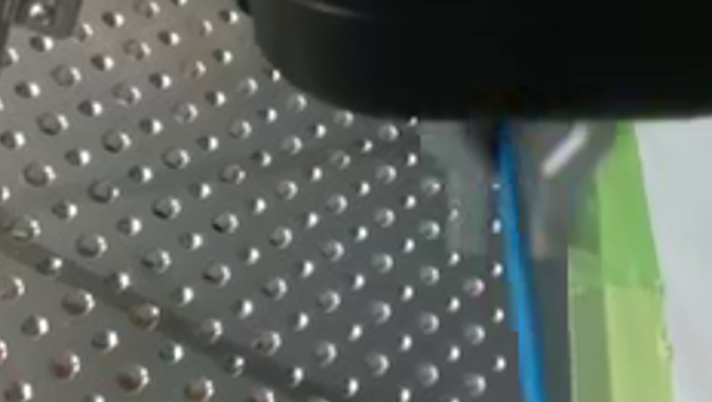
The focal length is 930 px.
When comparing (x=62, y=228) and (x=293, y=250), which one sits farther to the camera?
(x=293, y=250)

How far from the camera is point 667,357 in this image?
386 mm

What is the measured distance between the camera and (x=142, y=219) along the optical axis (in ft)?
1.032

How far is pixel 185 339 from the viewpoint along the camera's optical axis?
303 mm

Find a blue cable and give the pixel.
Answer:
[526, 311]

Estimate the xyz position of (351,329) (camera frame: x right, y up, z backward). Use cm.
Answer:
(-0.2, -4.6, -33.1)

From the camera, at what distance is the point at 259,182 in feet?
1.116

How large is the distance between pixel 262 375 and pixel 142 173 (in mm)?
80

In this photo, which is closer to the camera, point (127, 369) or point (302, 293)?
point (127, 369)

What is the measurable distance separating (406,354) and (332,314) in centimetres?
3.1

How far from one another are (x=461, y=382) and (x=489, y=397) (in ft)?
0.040

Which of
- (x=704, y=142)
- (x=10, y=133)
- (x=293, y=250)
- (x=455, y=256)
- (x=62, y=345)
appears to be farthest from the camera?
(x=704, y=142)

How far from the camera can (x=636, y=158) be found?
436 mm

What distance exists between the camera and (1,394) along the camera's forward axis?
273 mm

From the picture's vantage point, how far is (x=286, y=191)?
1.134 feet

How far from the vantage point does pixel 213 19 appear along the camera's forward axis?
365 mm

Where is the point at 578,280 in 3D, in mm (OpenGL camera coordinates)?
(93, -34, -384)

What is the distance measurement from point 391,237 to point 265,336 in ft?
0.216
